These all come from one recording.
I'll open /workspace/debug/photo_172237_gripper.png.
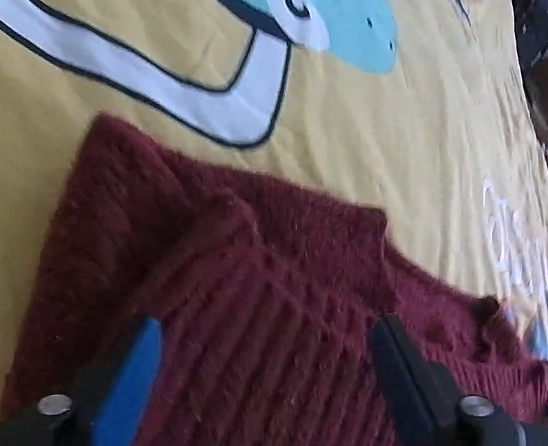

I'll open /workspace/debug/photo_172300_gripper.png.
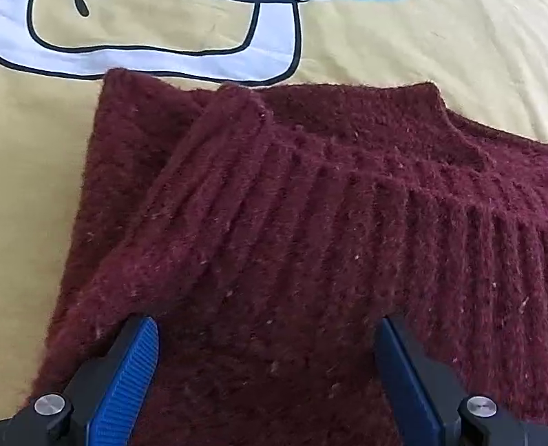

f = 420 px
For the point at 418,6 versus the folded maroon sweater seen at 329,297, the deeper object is the point at 418,6.
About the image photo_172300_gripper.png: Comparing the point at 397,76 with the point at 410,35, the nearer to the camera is the point at 397,76.
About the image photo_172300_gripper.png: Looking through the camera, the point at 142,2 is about 26.4 cm away.
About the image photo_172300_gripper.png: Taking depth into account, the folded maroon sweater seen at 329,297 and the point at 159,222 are 5.7 cm apart.
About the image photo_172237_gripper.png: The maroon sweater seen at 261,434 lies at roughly 14.5 cm from the camera.
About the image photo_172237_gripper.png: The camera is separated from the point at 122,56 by 19.1 cm.
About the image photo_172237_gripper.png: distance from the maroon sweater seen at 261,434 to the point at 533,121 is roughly 176.1 cm
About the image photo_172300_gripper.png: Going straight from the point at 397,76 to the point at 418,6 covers 14.2 cm.
